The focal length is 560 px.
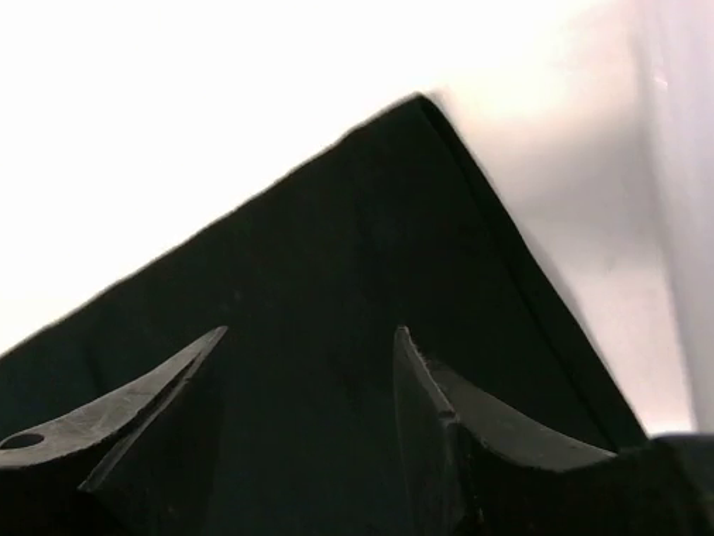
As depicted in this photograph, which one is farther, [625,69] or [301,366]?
[301,366]

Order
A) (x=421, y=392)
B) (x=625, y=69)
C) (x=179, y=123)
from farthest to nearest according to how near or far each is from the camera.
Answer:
(x=179, y=123) → (x=625, y=69) → (x=421, y=392)

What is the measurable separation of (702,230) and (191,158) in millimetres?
177

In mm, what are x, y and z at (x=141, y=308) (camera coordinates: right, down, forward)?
(-88, 16, 222)

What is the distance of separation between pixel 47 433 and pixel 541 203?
6.33 inches

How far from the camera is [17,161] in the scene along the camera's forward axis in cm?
21.7

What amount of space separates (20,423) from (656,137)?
0.283m

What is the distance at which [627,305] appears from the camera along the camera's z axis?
0.193 metres

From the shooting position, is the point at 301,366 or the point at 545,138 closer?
the point at 545,138

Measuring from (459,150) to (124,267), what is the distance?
0.137 meters

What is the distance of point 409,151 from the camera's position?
0.192 metres

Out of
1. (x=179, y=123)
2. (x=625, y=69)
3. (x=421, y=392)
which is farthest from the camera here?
(x=179, y=123)

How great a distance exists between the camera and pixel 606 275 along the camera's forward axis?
191 mm

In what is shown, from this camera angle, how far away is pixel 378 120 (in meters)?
0.191

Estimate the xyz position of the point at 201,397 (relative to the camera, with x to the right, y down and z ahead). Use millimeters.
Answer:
(-33, 27, 115)

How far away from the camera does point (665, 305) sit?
19.0 centimetres

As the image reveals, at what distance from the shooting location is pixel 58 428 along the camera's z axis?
0.266 ft

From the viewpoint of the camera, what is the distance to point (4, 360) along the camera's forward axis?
240 mm

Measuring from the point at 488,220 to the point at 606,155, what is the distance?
4.2 cm

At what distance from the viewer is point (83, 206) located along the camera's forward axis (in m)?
0.217

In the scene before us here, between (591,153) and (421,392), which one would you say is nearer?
(421,392)

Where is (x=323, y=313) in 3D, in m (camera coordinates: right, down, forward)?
(-0.013, 0.017, 0.210)
